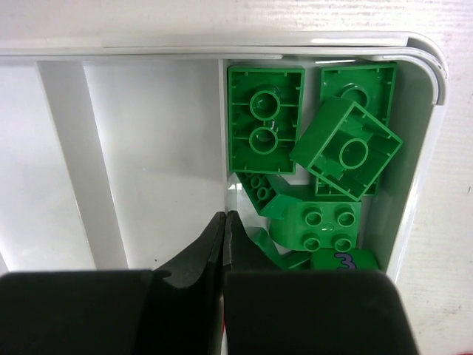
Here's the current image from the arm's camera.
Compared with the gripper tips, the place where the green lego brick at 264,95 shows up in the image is higher.
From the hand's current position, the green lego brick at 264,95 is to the right.
